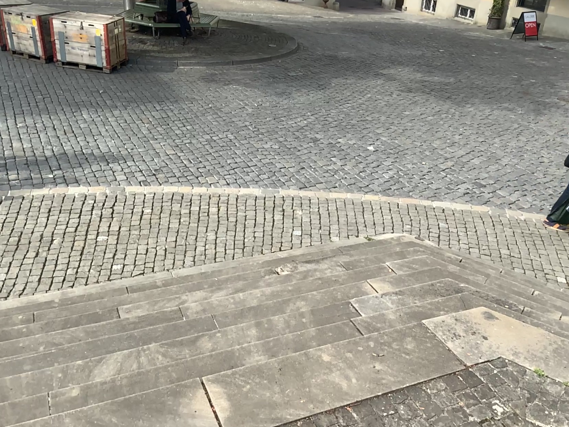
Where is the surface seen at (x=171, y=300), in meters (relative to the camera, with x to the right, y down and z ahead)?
(-0.80, 0.62, 3.87)

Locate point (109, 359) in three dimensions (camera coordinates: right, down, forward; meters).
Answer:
(-0.88, 0.74, 2.73)

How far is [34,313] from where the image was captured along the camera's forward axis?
3.85m

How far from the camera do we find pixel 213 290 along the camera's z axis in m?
4.09

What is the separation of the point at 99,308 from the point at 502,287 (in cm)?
273

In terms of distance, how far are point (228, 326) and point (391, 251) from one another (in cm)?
204

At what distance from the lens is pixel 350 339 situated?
9.08ft

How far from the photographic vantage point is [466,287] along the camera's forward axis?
11.4 ft

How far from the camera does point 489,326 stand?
286 centimetres

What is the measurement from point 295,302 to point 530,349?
137 centimetres

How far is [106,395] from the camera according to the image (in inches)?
91.3

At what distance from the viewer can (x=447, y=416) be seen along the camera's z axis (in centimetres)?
229

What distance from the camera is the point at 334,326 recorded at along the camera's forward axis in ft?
9.66

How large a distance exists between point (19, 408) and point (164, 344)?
836mm

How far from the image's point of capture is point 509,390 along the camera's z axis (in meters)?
2.45

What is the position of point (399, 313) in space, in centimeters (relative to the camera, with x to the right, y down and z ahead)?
(62, 54, 299)
